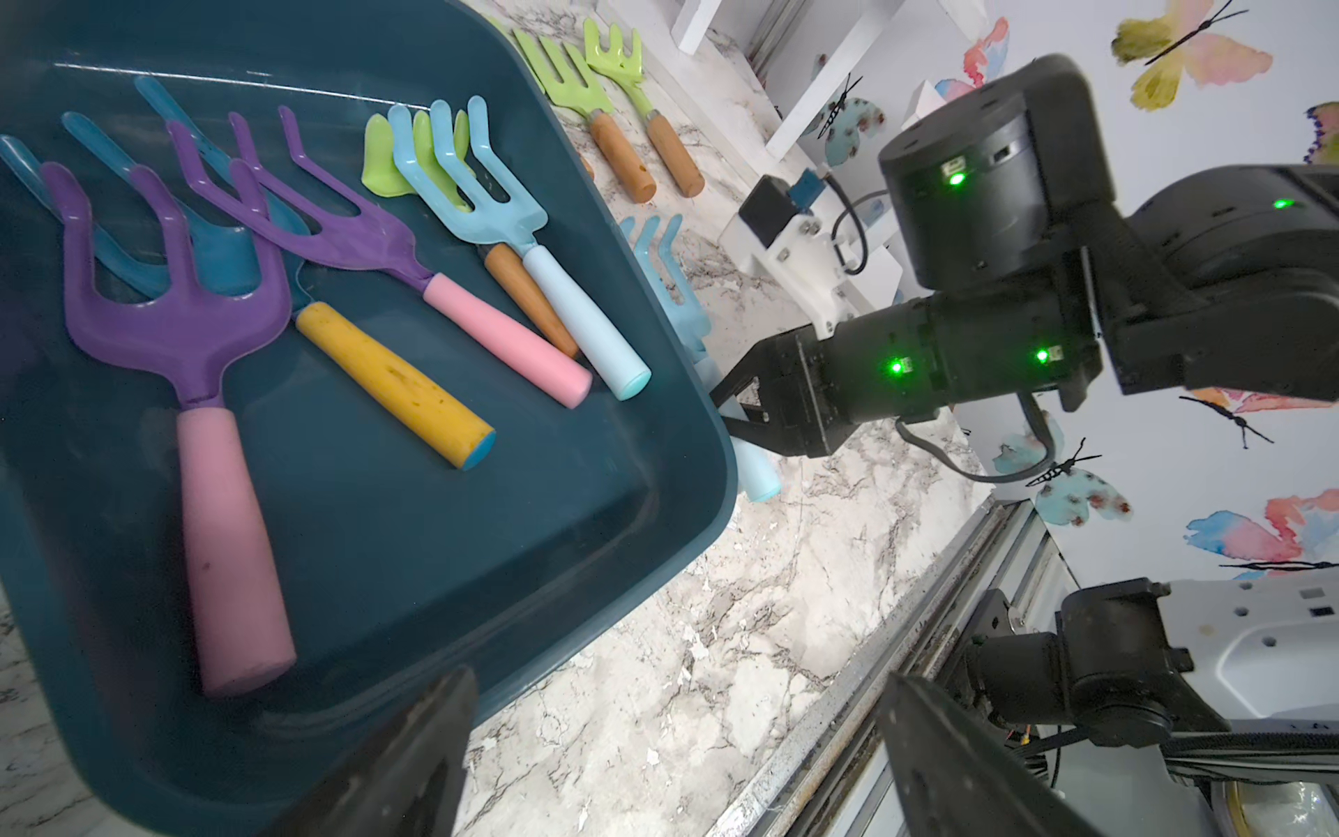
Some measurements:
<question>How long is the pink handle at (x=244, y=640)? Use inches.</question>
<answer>about 4.1in</answer>
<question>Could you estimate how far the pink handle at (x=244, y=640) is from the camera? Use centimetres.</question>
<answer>about 16.4cm</answer>
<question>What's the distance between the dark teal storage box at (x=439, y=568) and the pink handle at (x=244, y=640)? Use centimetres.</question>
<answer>about 7.2cm</answer>
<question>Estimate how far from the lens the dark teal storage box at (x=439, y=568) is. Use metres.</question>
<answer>about 0.225m</answer>
